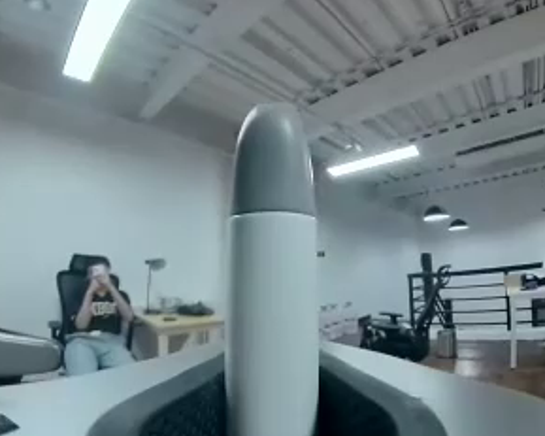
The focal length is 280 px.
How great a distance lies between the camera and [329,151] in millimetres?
5080

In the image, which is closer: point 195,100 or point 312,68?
point 312,68

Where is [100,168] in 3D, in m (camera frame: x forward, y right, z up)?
(2.824, -1.889, 0.505)

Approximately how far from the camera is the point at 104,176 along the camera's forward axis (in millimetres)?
2852

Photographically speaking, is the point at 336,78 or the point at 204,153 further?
the point at 204,153

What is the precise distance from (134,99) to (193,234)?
1.859 meters

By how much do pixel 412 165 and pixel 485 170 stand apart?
1.655 meters

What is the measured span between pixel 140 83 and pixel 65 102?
0.901 m

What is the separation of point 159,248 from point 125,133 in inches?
56.03

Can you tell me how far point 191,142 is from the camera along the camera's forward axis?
3690 millimetres

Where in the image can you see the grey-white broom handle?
(274, 274)

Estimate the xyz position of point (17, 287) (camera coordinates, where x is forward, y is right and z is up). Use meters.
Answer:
(2.149, -2.376, -0.719)

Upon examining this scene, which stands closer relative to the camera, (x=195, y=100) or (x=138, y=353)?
(x=138, y=353)

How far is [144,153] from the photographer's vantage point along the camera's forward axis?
3.204 meters

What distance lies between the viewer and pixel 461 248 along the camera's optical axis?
19.526 feet

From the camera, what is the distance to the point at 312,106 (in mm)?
3537

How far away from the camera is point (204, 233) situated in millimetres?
3738

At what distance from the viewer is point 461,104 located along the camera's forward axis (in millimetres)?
3427
